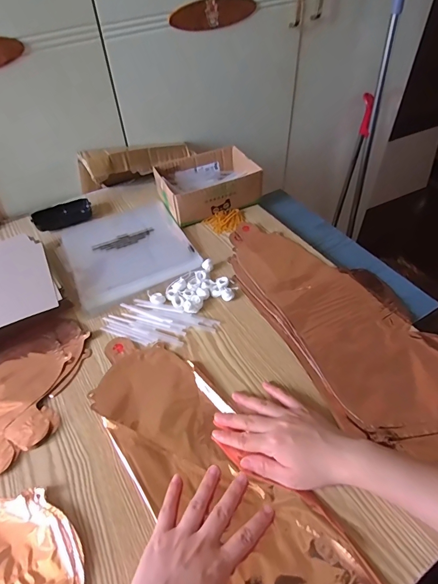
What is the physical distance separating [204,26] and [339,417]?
759 millimetres

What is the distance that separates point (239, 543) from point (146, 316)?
30.7cm

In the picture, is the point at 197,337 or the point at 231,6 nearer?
the point at 197,337

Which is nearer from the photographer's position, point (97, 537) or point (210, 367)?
point (97, 537)

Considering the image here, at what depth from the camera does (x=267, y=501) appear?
374 mm

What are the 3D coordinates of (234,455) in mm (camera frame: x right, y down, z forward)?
(17, 184, 407)

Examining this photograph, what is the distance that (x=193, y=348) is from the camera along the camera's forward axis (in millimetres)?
502

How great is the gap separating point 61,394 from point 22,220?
41.7cm

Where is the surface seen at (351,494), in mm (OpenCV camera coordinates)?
(138, 211, 381)

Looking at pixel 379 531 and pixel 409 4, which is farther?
pixel 409 4

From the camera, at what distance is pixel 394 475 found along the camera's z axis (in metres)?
0.347

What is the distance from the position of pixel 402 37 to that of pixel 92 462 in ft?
4.549

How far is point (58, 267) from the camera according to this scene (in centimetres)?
61.7

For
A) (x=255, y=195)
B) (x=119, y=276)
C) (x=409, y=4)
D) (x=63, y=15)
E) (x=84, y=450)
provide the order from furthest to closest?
(x=63, y=15) → (x=409, y=4) → (x=255, y=195) → (x=119, y=276) → (x=84, y=450)

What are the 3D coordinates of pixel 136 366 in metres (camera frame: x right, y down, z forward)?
(-0.112, 0.101, 0.486)

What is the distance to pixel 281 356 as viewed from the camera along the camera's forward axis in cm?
49.1

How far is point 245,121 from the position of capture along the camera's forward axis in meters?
1.028

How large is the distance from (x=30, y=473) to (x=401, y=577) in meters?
0.387

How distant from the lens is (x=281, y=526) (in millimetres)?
359

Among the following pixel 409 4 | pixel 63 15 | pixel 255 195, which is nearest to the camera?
pixel 255 195

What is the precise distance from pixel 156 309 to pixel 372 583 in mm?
394

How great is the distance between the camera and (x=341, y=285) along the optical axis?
571 millimetres

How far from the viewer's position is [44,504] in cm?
37.5
